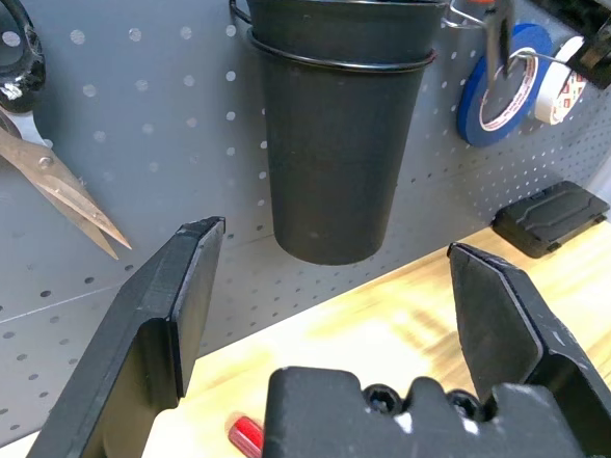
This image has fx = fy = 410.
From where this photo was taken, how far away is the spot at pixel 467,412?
Depth: 61 millimetres.
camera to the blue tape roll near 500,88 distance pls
It's 378 millimetres away.
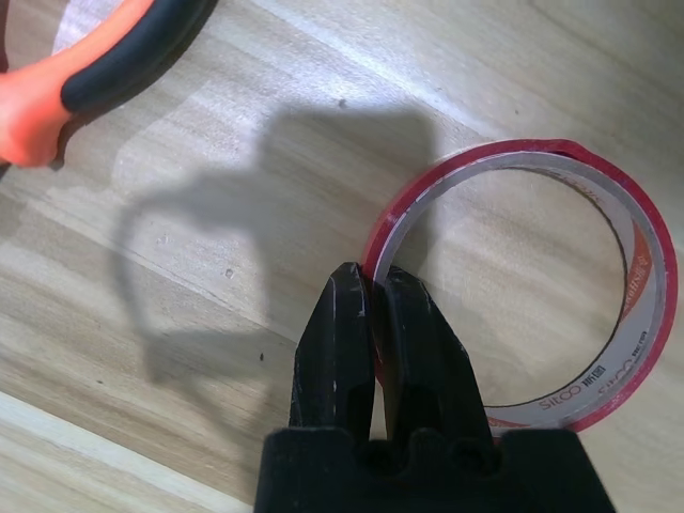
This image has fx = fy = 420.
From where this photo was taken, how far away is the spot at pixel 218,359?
Depth: 125 millimetres.
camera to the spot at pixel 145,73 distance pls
It's 113 millimetres away.
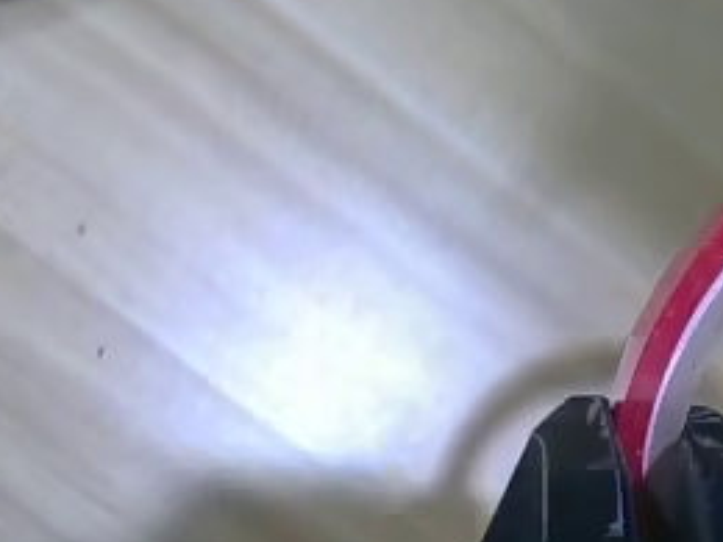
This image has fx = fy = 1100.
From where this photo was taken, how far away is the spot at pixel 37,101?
Depth: 265 millimetres.
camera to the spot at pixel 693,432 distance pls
It's 109 millimetres away.
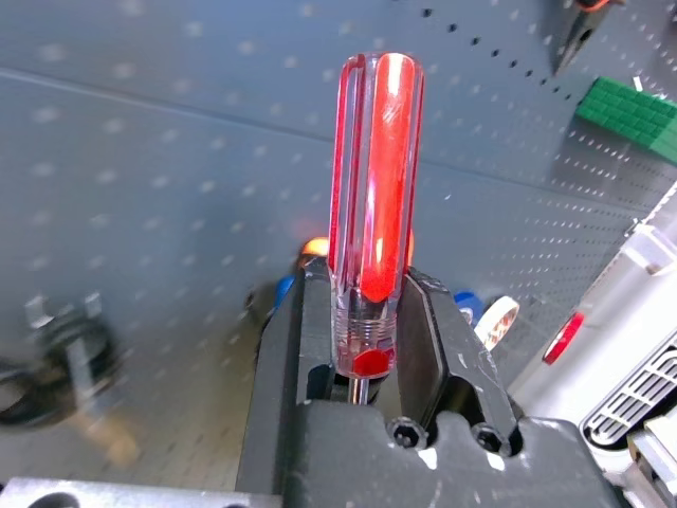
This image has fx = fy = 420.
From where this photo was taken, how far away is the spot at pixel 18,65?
Depth: 158 millimetres.
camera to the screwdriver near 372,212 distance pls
It's 113 millimetres away.
